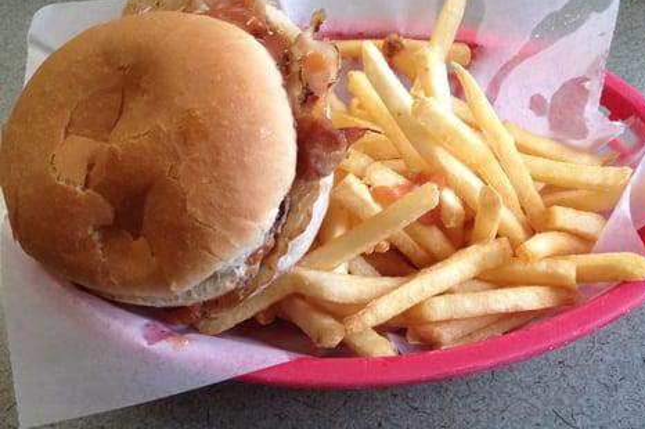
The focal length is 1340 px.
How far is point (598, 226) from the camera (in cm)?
48.7
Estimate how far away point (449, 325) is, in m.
0.463
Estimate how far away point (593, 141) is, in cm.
53.7
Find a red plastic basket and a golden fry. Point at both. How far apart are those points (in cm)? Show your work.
Red plastic basket: pixel (541, 331), depth ≈ 45.4 cm
Golden fry: pixel (490, 303), depth ≈ 45.7 cm
Difference in the image plane ≈ 1.9 cm
Depth difference = 45.7 - 45.4 = 0.3 cm
Total distance = √(difference in the image plane² + depth difference²) = √(1.9² + 0.3²) = 1.9 cm
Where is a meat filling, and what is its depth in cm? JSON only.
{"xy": [303, 100], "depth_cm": 46.3}
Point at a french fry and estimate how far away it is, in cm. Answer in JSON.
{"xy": [415, 129], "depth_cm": 48.4}
